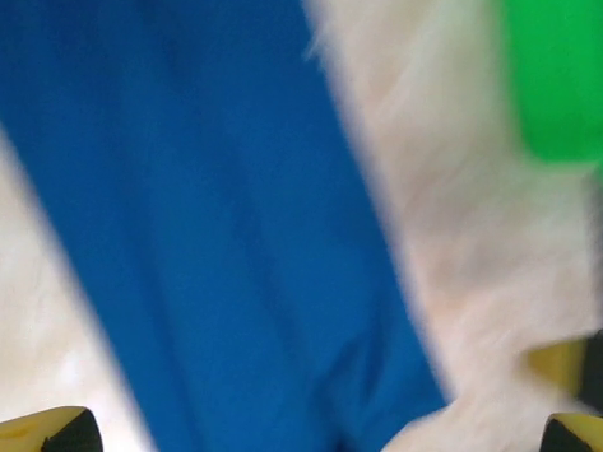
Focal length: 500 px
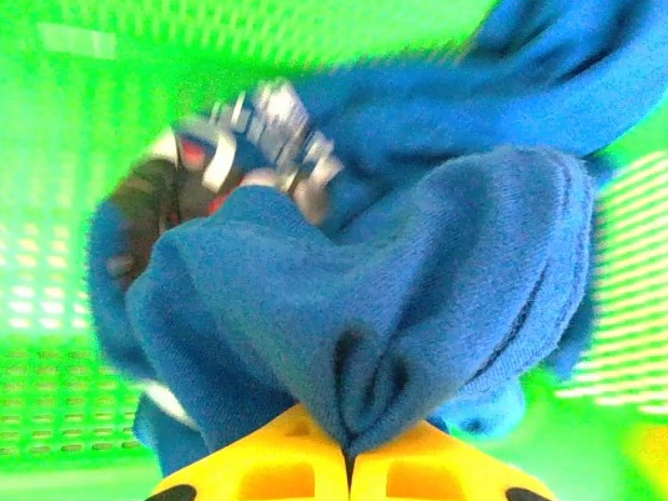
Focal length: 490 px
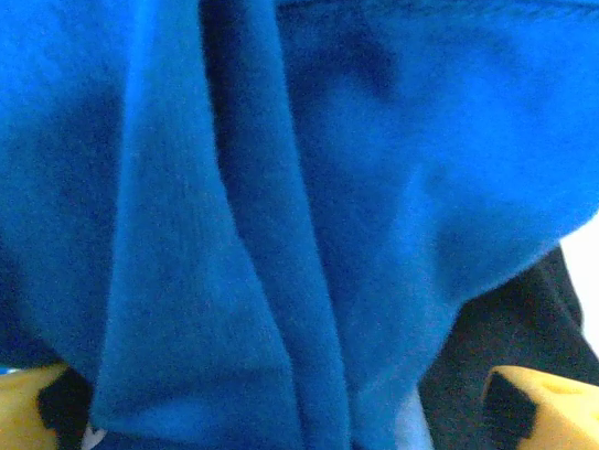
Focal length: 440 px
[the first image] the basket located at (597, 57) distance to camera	0.632 m
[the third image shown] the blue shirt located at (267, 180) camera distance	0.060 m
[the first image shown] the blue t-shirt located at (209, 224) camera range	0.324 m
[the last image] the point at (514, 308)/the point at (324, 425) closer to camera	The point at (324, 425)
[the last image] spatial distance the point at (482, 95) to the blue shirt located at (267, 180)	0.039 m
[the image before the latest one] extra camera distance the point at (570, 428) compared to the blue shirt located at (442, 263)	0.208 m
